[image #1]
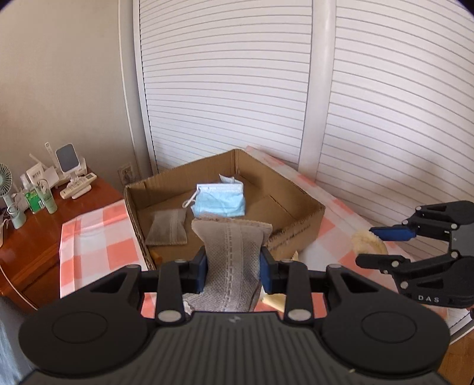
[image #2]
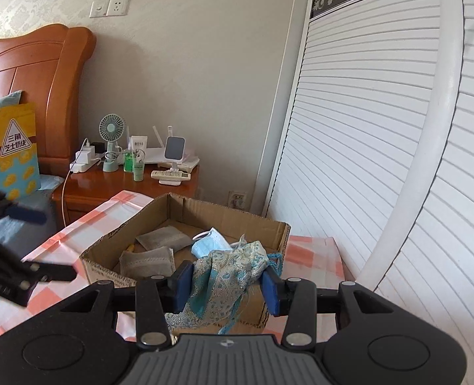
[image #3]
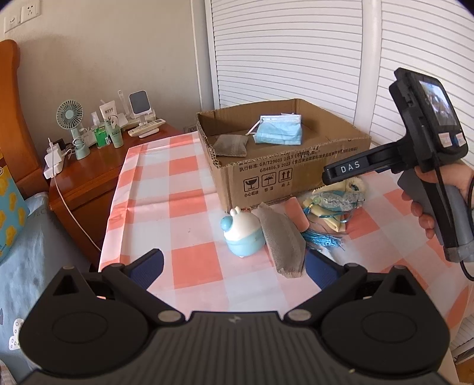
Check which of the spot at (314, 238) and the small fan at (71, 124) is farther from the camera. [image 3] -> The small fan at (71, 124).
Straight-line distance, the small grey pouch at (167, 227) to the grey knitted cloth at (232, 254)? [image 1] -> Roughly 232 mm.
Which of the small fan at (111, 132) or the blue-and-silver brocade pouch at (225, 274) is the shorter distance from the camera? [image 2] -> The blue-and-silver brocade pouch.
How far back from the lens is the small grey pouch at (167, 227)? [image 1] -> Roughly 341 mm.
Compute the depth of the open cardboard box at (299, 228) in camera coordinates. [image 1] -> Roughly 284 mm.
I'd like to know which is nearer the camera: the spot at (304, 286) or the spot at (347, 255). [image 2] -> The spot at (304, 286).
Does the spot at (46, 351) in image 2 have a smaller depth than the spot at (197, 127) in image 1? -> Yes.
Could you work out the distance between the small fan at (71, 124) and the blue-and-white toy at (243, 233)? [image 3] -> Roughly 712 mm.
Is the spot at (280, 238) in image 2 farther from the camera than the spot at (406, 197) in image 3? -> Yes.
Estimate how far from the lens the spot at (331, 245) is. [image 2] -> Roughly 532 mm.
